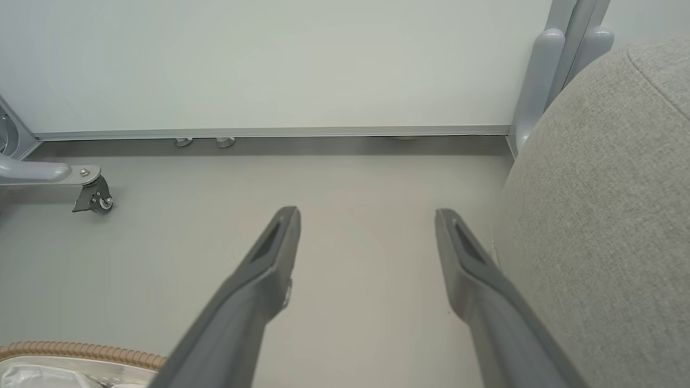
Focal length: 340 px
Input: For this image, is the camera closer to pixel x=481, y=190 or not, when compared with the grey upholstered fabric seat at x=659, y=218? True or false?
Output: False.
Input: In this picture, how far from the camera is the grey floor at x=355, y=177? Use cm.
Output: 62 centimeters.
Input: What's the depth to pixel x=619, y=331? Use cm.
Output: 16 centimeters.
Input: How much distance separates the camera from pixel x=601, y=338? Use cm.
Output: 17 centimeters.
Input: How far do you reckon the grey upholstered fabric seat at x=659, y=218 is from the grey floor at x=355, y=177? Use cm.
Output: 48 centimeters.
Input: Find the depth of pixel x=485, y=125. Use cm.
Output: 57 centimeters.
